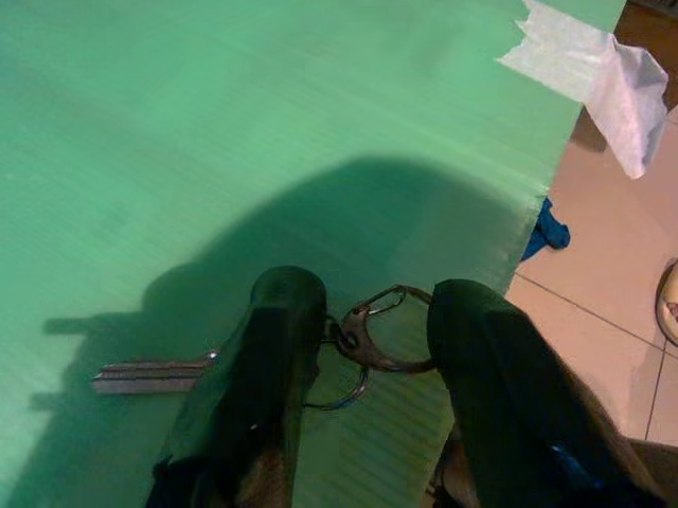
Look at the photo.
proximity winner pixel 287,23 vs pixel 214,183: pixel 214,183
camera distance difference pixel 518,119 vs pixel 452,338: 6 centimetres
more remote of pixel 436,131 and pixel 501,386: pixel 436,131
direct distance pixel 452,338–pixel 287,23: 14 centimetres
